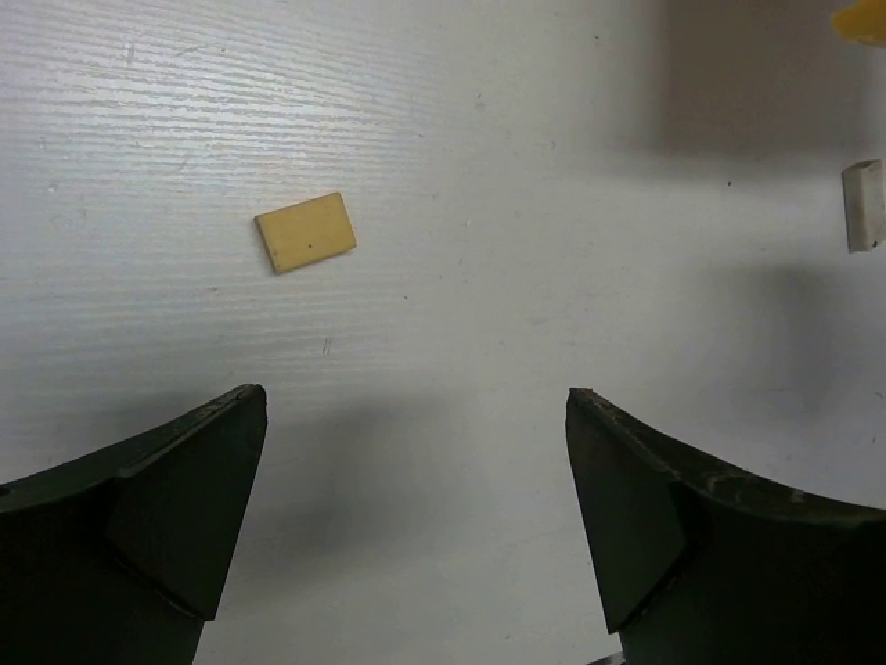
How far left or right should I steer the arm to line up with the grey eraser at x=863, y=179 in m? Round it. Positive means left.
-0.27

Is the tan eraser at x=309, y=232 leftward or rightward of the gripper?
left

distance from camera to the tan eraser at x=309, y=232 in m? Round it.
0.20

What depth would a depth sensor at the camera report for the grey eraser at x=863, y=179 in m? Round it.
0.34

